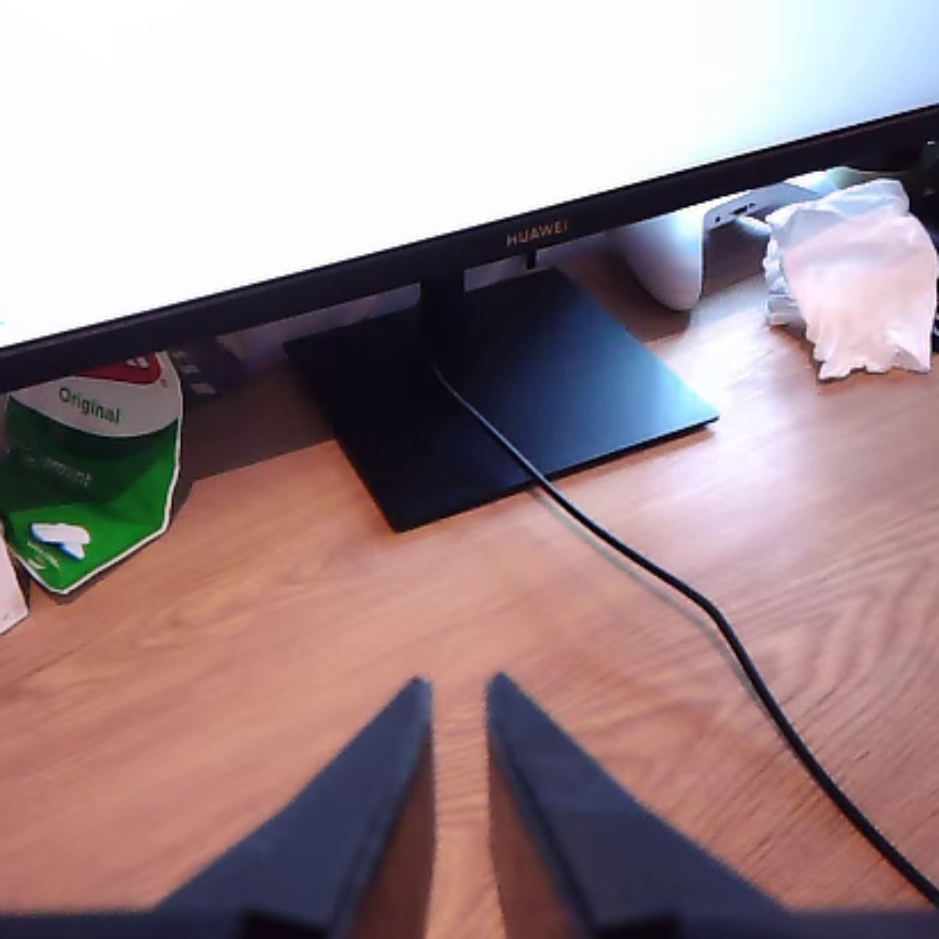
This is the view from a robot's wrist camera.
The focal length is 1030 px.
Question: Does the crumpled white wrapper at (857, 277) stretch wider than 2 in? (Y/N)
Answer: Y

